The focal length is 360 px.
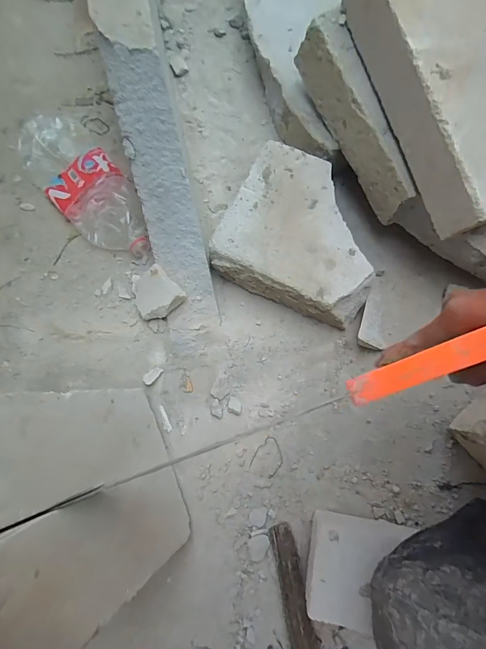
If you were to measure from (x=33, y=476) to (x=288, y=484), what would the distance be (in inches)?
12.55

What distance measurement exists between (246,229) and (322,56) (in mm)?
234

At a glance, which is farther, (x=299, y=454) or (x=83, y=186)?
(x=83, y=186)

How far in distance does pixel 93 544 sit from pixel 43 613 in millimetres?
66

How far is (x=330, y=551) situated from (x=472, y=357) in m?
0.268

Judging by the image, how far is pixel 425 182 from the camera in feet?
1.395

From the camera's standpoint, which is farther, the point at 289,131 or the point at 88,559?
the point at 289,131

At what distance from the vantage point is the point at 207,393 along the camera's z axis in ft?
1.713

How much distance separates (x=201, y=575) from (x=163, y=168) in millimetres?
534

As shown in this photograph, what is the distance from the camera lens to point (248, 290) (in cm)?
55.1

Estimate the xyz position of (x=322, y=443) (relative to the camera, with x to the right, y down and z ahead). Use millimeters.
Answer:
(110, 165, 502)

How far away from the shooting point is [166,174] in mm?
495

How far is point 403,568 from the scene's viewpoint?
0.305 metres

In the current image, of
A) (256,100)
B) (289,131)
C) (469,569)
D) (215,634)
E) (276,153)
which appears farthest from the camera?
(256,100)

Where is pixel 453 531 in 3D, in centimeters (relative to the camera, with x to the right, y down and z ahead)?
(19.2, 18.9, 32.9)

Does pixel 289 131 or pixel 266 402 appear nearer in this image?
pixel 266 402

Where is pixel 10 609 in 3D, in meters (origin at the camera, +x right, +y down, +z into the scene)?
(-0.145, 0.177, 0.227)

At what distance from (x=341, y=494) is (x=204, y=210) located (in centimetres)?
46.9

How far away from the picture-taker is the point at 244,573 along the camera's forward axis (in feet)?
1.522

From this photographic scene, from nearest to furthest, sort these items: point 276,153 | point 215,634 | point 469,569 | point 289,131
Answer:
point 469,569
point 215,634
point 276,153
point 289,131

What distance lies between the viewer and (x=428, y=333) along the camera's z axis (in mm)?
291

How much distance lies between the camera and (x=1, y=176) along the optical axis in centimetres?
62.2

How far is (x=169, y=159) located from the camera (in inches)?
19.22
